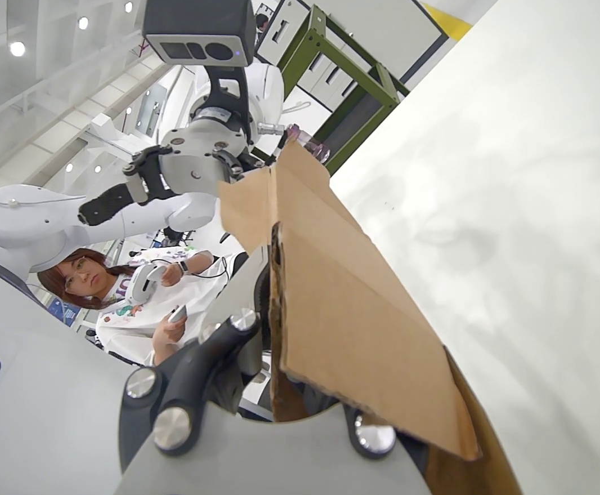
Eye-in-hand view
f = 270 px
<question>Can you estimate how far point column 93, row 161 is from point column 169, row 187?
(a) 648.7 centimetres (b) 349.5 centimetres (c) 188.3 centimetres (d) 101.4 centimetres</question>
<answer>(a) 648.7 centimetres</answer>
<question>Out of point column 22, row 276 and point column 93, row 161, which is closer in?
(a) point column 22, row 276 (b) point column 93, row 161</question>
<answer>(a) point column 22, row 276</answer>
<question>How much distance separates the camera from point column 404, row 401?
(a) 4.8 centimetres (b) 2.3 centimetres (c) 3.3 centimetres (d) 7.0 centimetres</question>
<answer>(d) 7.0 centimetres</answer>
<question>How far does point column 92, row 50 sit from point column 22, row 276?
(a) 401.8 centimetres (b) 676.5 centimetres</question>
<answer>(b) 676.5 centimetres</answer>
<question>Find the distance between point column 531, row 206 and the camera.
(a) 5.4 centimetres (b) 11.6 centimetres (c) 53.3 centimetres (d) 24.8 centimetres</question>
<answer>(d) 24.8 centimetres</answer>
